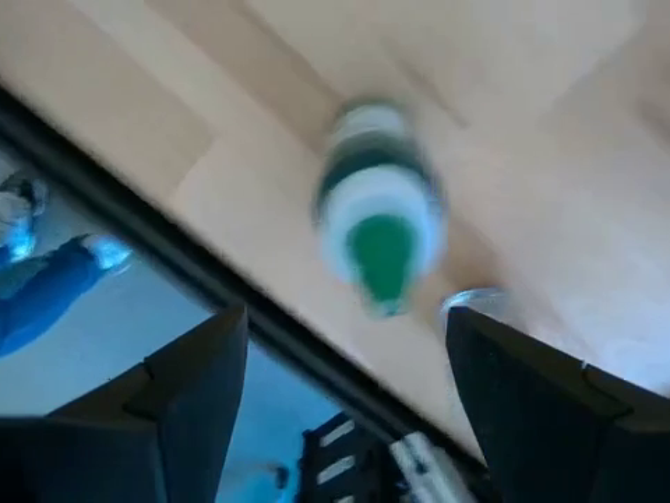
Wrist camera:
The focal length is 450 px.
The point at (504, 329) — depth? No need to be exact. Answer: 9 cm or so.
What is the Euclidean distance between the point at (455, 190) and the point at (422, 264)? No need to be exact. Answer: Somewhere around 10 cm.
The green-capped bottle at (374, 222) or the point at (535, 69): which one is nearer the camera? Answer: The nearer one is the green-capped bottle at (374, 222).
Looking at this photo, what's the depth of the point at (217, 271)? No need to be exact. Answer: 23 cm, roughly.
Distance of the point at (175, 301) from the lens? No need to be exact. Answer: 125 cm or so.
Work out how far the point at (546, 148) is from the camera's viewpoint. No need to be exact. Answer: Roughly 19 cm.
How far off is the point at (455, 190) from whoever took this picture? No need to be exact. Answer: 20 cm from the camera.
